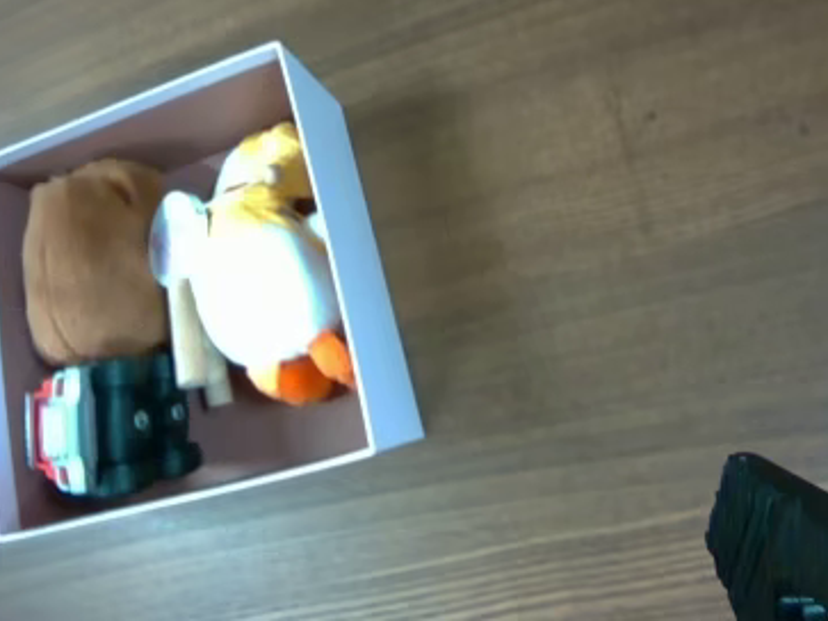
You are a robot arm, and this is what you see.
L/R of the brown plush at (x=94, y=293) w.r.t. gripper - Left.
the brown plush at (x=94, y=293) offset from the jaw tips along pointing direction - 23.9 centimeters.
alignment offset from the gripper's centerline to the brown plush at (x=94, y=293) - 13.4 centimeters to the left, 11.7 centimeters down.
